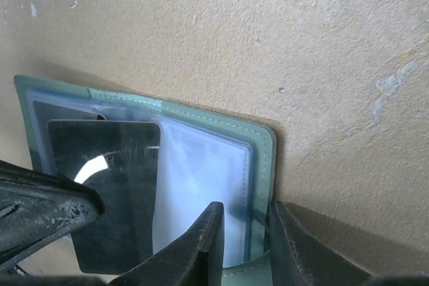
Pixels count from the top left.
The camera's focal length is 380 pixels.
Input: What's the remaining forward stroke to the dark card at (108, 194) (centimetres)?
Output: 3
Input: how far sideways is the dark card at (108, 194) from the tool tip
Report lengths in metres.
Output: 0.07 to the left
